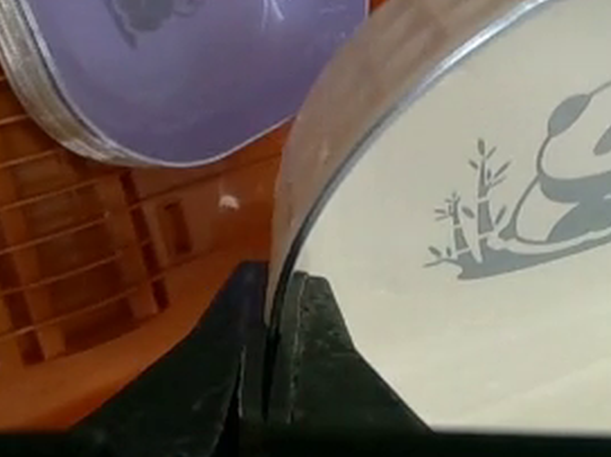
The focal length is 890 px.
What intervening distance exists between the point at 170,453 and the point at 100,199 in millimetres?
296

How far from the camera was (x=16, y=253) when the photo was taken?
0.34 metres

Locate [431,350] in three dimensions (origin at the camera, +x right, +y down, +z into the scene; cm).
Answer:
(2.7, 2.6, 19.4)

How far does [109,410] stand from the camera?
0.286 ft

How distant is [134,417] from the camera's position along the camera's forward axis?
0.276 feet

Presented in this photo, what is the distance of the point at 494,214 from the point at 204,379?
9.6 cm

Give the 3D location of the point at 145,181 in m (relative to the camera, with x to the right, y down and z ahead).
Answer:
(-0.066, -0.020, 0.369)

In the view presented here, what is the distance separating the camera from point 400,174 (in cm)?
15.4

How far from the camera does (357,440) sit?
3.5 cm

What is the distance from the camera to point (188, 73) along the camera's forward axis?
31.8cm

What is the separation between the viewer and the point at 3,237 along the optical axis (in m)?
0.34

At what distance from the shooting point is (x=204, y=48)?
12.83 inches

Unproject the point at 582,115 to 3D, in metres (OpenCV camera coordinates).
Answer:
(0.052, -0.021, 0.165)

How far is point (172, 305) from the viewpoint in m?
0.38

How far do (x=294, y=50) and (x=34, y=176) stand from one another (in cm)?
11.2

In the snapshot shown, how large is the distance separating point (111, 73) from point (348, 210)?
0.547ft
